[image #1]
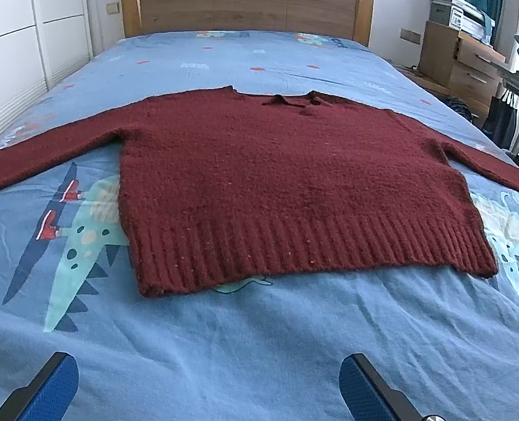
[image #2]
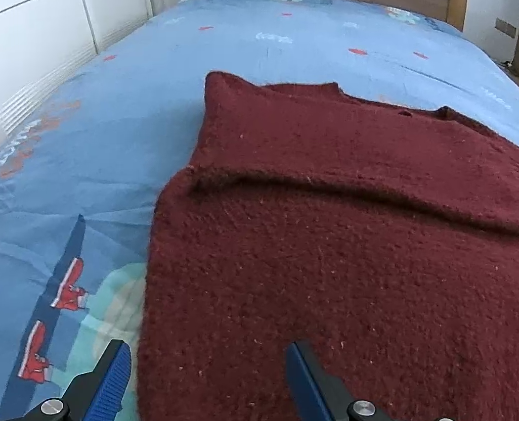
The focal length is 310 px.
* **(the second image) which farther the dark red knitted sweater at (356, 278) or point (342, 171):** point (342, 171)
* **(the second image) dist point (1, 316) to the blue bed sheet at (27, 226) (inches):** 4.1
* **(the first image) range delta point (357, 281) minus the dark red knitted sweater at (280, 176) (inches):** -3.4
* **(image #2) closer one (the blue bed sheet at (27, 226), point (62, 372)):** point (62, 372)
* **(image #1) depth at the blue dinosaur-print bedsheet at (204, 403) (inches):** 5.9
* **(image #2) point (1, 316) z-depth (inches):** 7.3
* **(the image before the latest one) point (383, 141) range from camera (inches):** 17.3
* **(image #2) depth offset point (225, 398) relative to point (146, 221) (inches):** -3.9
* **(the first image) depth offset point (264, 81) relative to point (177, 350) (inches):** 20.5
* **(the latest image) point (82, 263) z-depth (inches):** 8.8
